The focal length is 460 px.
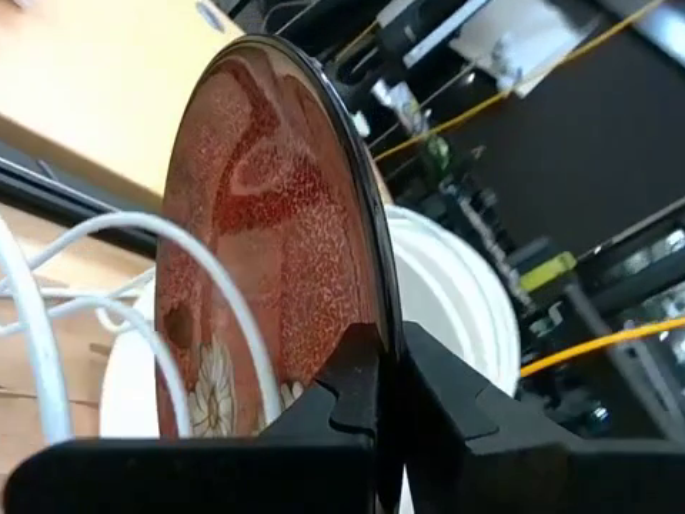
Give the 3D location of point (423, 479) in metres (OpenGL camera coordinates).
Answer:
(0.013, -0.036, -0.074)

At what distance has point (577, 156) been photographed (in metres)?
2.717

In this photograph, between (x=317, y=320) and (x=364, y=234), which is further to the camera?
(x=317, y=320)

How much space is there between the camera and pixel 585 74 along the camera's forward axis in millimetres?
2737

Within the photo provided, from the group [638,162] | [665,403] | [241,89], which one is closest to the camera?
[241,89]

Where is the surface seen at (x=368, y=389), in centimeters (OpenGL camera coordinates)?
(0.4, -2.0, -7.0)

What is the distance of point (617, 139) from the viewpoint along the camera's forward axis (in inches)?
103.75

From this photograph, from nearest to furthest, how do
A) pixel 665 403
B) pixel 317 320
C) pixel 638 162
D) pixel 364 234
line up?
1. pixel 364 234
2. pixel 317 320
3. pixel 665 403
4. pixel 638 162

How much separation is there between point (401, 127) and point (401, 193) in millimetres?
362

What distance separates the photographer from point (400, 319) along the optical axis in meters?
0.093

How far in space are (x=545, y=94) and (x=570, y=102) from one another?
14.6 cm

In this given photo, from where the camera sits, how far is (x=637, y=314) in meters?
0.782

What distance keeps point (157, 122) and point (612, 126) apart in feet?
9.135

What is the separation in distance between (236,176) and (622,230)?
2908mm

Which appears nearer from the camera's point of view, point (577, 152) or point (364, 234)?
point (364, 234)

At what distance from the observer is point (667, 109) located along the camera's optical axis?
8.487ft

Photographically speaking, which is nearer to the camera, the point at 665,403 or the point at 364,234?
the point at 364,234

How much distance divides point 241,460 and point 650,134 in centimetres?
313.7

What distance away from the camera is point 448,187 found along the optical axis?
2.335 meters

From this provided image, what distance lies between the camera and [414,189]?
251.4 cm

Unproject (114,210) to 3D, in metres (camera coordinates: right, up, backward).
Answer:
(-0.205, 0.042, -0.410)

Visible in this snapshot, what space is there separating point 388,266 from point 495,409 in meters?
0.038

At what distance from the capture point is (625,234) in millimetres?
2591
